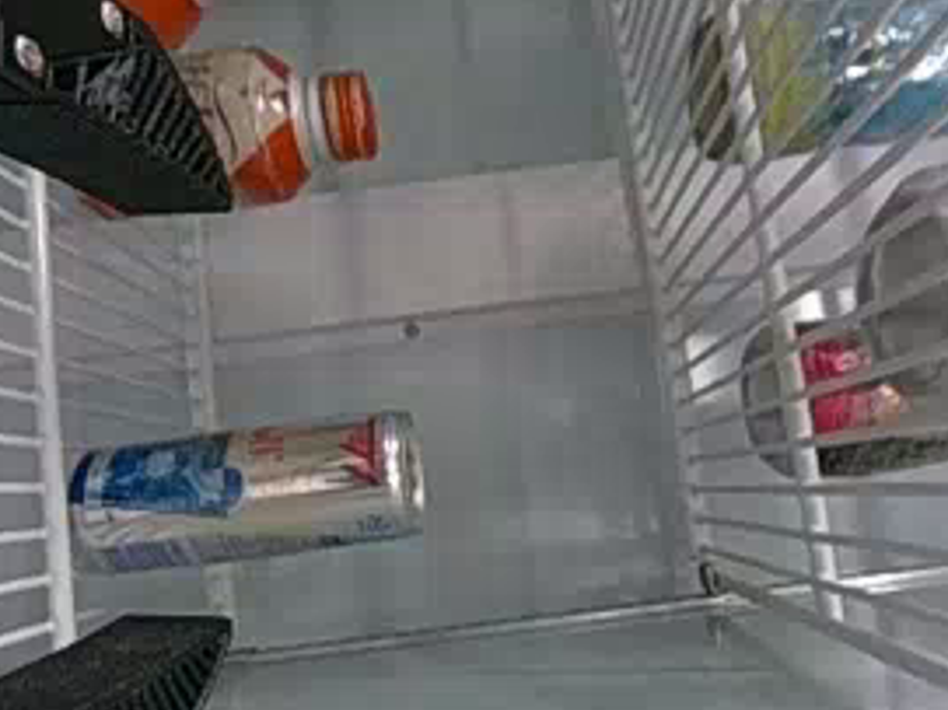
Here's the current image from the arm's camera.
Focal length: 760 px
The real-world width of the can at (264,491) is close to 5.1 cm.
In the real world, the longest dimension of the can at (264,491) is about 13.5 cm.
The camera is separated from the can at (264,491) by 28.9 cm.
